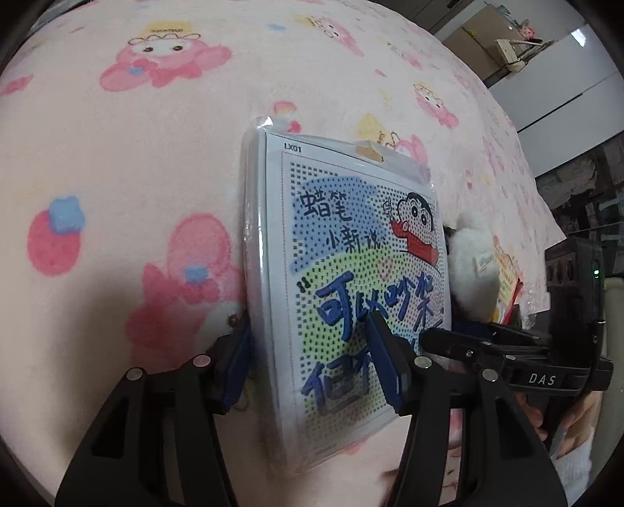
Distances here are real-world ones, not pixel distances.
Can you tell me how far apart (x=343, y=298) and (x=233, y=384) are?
0.207 ft

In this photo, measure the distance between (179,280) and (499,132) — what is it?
0.899 meters

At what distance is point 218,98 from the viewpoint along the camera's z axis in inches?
4.06

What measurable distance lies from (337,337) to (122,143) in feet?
0.450

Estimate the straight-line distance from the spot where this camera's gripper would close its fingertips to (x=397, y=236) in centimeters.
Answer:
7.1

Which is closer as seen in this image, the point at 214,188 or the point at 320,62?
the point at 214,188

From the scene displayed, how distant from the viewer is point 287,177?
0.341ft

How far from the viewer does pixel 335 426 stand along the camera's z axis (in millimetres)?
97

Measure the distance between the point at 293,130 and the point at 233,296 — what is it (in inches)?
3.69

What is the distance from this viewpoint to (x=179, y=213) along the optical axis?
0.282 feet

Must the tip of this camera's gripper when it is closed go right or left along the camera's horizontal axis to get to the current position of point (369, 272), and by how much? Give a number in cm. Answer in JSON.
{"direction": "right", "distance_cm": 3.1}

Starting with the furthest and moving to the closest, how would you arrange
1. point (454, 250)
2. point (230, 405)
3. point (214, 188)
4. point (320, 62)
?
point (454, 250), point (320, 62), point (214, 188), point (230, 405)

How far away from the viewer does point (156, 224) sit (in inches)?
3.18

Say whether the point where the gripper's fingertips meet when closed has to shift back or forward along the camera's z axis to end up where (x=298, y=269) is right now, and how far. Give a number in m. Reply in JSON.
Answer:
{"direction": "back", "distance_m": 0.031}

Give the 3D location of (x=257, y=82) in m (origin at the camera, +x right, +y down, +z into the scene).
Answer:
(-0.033, -0.106, 0.118)

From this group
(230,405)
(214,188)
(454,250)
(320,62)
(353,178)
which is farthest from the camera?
(454,250)

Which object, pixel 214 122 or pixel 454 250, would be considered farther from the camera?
pixel 454 250

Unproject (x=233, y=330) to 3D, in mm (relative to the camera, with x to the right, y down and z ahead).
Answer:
(-32, 32, 90)

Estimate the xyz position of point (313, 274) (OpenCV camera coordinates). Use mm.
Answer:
(1, 9, 104)

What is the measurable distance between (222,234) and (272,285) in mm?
30

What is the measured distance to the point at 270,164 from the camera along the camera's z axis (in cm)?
10.0

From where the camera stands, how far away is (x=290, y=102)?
12.5 centimetres

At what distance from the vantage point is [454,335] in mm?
130

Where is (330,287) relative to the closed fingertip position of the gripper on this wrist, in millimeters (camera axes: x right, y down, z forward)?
(9, -19, -23)

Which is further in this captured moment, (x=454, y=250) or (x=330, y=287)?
(x=454, y=250)

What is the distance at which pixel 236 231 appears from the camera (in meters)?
0.098

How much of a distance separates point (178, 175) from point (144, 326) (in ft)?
0.210
